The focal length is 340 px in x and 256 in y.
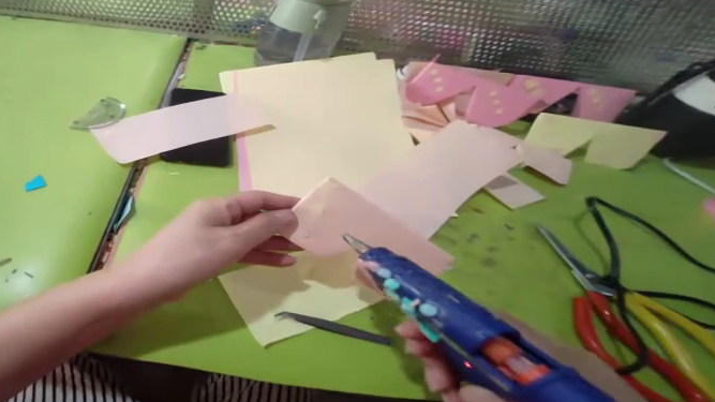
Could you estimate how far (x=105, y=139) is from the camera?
0.29 metres

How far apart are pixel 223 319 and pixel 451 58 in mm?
658

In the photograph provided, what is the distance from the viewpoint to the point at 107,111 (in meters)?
0.32

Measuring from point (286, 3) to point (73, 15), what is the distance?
346 mm

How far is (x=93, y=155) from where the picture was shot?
0.895 feet

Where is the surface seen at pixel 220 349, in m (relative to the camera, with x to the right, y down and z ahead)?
(-0.090, 0.143, 0.240)

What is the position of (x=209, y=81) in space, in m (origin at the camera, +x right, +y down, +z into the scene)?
(-0.184, -0.223, 0.436)

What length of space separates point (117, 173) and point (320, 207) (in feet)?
0.66

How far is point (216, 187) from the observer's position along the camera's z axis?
32.4cm

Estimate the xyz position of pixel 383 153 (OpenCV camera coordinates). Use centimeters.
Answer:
(2.8, -7.4, 45.7)

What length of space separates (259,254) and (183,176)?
0.473 ft

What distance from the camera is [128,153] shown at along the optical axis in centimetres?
29.2

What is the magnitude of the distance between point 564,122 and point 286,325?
0.49m

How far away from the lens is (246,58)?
1.652 ft

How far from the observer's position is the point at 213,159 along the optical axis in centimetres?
34.5

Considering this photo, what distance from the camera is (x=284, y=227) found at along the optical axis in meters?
0.24

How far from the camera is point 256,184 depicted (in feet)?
1.14

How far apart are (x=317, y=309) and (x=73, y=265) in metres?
0.20
